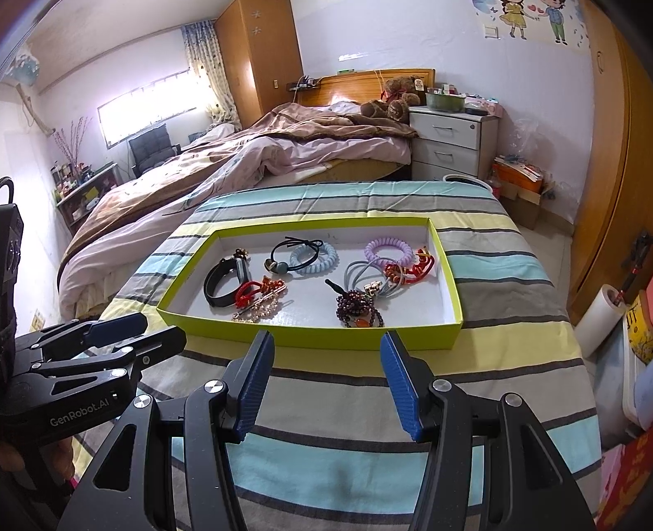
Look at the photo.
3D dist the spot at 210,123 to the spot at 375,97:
1.93 m
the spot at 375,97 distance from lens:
1.58 m
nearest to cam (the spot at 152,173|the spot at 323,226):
the spot at 323,226
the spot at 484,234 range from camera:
0.29 m
